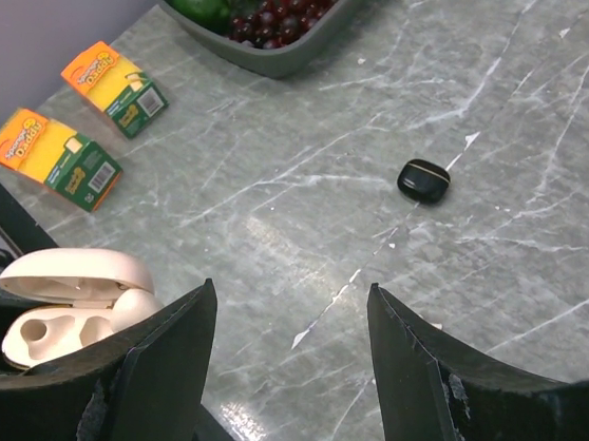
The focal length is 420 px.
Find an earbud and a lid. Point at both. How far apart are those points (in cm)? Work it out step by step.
Earbud: pixel (135, 305), depth: about 12.8 cm
Lid: pixel (56, 275), depth: about 13.2 cm
Offset across the image: about 2.9 cm
Depth offset = 13.2 - 12.8 = 0.4 cm
Distance = sqrt(offset across the image^2 + depth offset^2) = sqrt(2.9^2 + 0.4^2) = 2.9 cm
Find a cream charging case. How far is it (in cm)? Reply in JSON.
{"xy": [98, 289], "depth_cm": 14.1}
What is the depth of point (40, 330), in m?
0.147
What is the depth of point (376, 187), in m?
0.475
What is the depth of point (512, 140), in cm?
47.3
